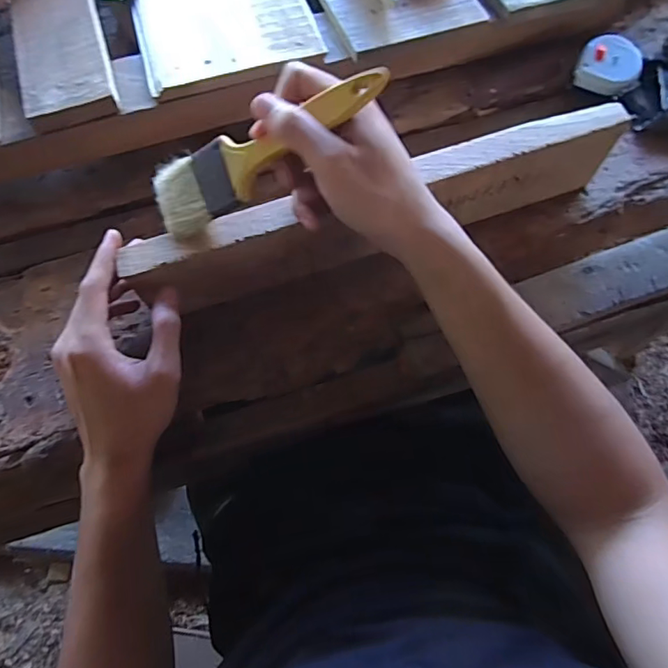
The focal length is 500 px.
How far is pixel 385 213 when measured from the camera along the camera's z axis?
30.4 cm

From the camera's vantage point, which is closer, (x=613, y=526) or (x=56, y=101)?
(x=613, y=526)

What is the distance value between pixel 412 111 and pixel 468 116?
56 millimetres

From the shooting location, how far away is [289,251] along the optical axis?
0.389 metres

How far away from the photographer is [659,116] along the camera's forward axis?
1.523 feet

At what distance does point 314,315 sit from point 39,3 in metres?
0.376

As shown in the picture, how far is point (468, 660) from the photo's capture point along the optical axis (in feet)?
0.921

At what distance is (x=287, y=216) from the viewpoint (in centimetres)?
36.4

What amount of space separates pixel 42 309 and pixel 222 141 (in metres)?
0.227

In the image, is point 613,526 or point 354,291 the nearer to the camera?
point 613,526

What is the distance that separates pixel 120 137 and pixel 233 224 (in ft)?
0.616

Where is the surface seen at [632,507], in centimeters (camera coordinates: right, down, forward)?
(19.2, 11.2, 32.6)

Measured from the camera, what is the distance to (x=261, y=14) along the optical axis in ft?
1.485

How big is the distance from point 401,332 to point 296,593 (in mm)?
222

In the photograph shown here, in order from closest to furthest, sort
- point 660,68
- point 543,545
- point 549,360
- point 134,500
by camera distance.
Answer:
1. point 549,360
2. point 134,500
3. point 543,545
4. point 660,68

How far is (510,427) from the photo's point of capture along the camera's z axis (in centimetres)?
35.6

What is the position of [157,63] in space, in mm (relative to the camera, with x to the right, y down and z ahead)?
(-150, -231, 430)

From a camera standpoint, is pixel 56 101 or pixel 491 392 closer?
pixel 491 392

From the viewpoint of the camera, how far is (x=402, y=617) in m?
0.348

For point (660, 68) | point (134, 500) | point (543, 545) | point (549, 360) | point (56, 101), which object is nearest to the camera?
point (549, 360)

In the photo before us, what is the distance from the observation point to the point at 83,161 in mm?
469

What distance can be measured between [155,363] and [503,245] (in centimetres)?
30.6

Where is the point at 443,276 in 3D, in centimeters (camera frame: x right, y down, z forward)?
(6.9, -3.6, 31.9)
